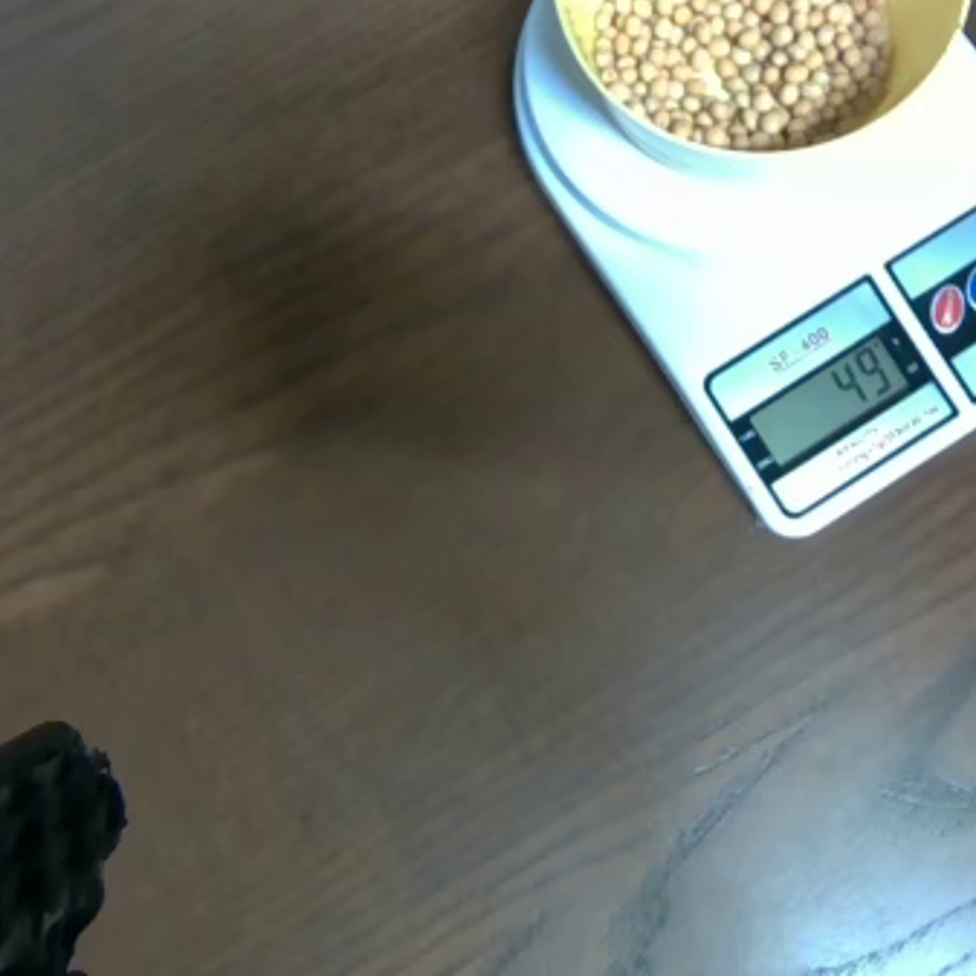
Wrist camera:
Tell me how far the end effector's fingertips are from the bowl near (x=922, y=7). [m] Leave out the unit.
0.280
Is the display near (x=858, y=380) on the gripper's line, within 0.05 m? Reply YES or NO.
NO
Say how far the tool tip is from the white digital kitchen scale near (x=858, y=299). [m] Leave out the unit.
0.254
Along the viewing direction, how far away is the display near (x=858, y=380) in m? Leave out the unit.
0.312
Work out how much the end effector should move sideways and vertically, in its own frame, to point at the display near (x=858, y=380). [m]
right 0.099, down 0.043
